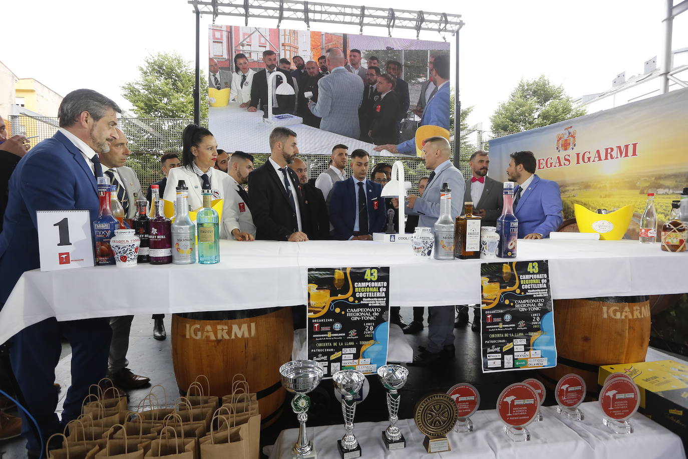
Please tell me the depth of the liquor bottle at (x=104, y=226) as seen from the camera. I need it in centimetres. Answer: around 157.1 centimetres
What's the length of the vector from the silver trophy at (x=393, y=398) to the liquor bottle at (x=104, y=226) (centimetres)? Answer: around 128.5 centimetres
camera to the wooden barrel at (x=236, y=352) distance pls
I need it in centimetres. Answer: around 176.1 centimetres
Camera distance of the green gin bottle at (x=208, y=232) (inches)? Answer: around 63.3 inches
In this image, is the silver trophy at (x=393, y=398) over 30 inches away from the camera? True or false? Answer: true
